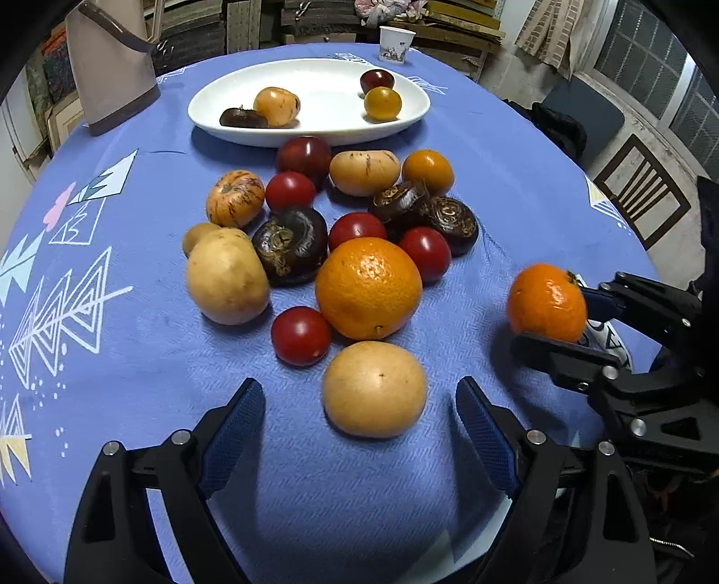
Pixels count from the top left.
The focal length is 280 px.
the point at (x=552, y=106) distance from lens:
83 cm.
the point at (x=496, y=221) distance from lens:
19 cm.
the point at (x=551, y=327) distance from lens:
10 cm.
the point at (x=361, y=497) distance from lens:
10 cm.
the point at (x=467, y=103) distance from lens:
32 cm.
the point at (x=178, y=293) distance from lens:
14 cm.
